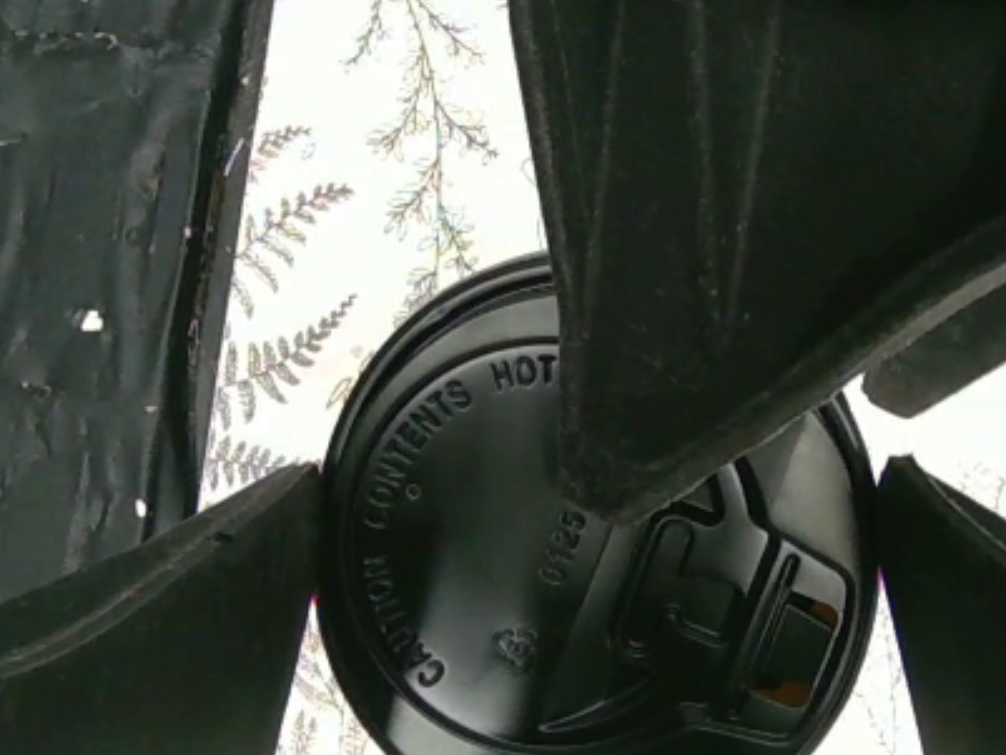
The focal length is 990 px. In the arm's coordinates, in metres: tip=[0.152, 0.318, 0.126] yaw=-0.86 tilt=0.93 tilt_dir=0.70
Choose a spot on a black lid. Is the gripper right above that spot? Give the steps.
Black lid: at (513, 653)
Going straight down, the gripper lands at: (601, 488)
Offset right in the picture ≈ -0.012 m
Offset up in the picture ≈ -0.023 m
Picture right, in the arm's axes = (cos(yaw), sin(yaw)) = (cos(-0.86), sin(-0.86)) = (0.652, -0.758)
Picture up, in the arm's axes = (-sin(yaw), cos(yaw)) = (0.758, 0.652)
Move = offset right × picture right + offset up × picture up = -0.012 × (0.652, -0.758) + (-0.023) × (0.758, 0.652) = (-0.025, -0.006) m
Target = tip + move = (0.152, 0.318) + (-0.025, -0.006) = (0.127, 0.312) m
Length of the move = √((-0.025)² + (-0.006)²) = 0.026 m
Lined up (within 0.02 m)? 0.026 ≥ 0.02, so no
